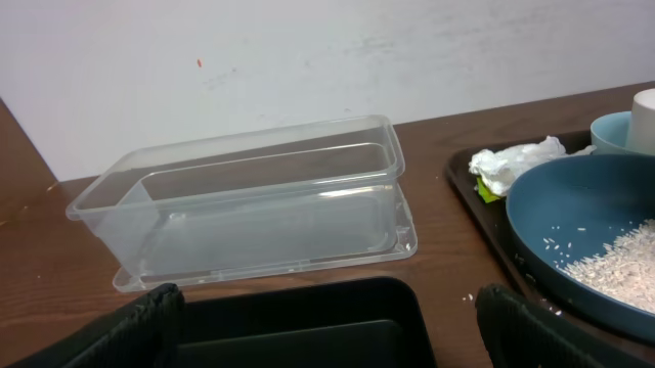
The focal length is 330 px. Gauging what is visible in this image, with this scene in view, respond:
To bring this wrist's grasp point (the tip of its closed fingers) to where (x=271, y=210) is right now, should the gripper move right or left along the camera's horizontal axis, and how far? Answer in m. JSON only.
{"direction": "left", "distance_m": 0.051}

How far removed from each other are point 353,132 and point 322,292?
0.610 ft

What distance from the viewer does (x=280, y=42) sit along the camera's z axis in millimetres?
531

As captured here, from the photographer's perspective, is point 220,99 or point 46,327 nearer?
point 46,327

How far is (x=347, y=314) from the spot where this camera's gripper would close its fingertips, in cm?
18.5

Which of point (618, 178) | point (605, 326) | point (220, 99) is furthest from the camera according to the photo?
point (220, 99)

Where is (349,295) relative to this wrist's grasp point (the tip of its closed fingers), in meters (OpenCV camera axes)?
(0.016, 0.053, 0.163)

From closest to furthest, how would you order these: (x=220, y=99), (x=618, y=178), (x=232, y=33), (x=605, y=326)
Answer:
(x=605, y=326) < (x=618, y=178) < (x=232, y=33) < (x=220, y=99)

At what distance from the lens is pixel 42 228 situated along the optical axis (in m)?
0.500

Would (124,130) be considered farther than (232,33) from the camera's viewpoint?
Yes

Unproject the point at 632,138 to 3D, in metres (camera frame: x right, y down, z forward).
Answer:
(0.317, -0.048, 0.344)

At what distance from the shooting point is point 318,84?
567mm

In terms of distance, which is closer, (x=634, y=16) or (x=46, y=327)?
(x=46, y=327)

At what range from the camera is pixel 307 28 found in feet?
1.715

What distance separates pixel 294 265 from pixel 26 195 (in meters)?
0.561

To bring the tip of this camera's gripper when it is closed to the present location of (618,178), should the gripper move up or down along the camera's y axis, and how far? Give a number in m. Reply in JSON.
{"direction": "up", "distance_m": 0.040}

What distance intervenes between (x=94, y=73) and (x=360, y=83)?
17.40 inches

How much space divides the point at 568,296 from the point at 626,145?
238mm

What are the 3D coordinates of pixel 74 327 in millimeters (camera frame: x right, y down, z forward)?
(-249, 139, 319)

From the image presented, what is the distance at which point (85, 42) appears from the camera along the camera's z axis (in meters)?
0.520

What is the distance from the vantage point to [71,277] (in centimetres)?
38.5

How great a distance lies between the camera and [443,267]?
30.9 centimetres

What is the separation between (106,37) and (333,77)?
0.363 m

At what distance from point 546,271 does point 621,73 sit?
0.556 m

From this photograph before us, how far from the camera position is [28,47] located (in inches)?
20.53

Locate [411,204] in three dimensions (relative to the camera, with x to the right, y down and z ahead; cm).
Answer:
(9.8, 2.4, 39.8)

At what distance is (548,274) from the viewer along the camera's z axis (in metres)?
0.241
